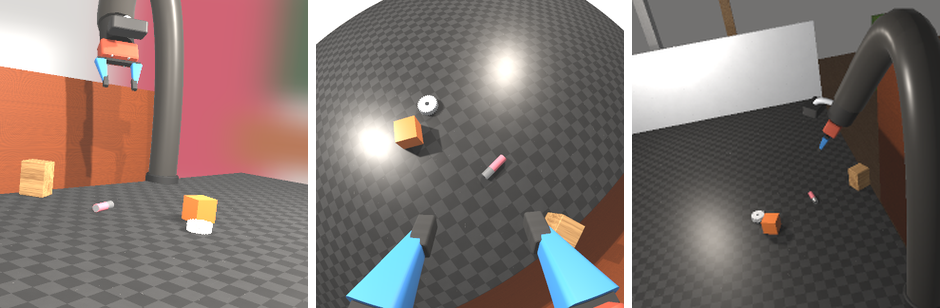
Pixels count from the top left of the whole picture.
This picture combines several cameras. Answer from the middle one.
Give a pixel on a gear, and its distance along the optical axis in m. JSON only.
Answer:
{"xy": [428, 105], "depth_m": 0.349}

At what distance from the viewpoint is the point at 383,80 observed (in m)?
0.392

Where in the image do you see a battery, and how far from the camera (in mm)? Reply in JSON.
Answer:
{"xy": [493, 167], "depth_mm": 312}

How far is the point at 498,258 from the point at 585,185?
0.724ft

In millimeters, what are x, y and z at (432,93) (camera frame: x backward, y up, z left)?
(-373, 132, 83)

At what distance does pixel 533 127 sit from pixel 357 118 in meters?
0.399

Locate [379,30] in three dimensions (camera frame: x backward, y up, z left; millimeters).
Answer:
(-457, 414, 312)

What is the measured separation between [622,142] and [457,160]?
393 millimetres

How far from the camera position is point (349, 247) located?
0.962 feet

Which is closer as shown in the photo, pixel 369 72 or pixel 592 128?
pixel 592 128

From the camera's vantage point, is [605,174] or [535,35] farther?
[535,35]

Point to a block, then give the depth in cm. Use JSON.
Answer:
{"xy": [565, 227], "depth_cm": 22.9}

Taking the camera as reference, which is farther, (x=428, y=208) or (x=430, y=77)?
(x=430, y=77)

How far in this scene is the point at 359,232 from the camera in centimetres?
30.2

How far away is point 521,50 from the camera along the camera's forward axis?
0.399m

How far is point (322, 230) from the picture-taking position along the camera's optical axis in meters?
0.302

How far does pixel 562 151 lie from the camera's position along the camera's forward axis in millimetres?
327

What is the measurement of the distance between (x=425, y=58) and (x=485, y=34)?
0.179m

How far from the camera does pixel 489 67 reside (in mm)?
386

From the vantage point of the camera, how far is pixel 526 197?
30.9cm
